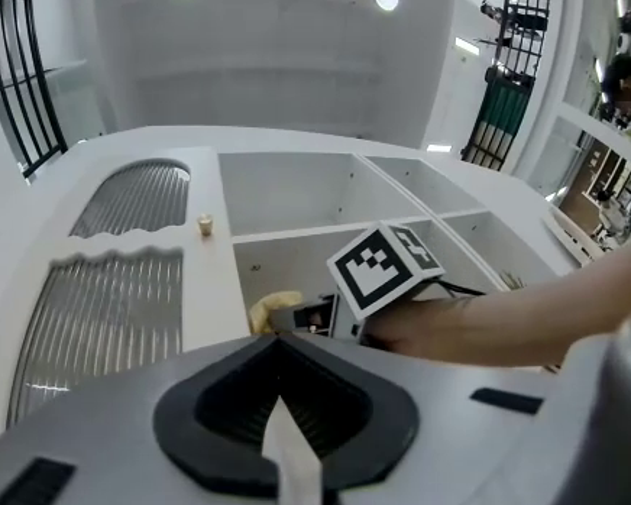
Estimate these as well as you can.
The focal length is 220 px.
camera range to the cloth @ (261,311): 28.9 cm
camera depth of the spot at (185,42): 180.4 cm
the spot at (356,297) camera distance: 19.1 cm
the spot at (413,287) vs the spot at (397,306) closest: The spot at (413,287)
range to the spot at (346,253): 20.6 cm
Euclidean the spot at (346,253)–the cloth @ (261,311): 15.3 cm
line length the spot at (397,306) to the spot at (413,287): 4.0 cm
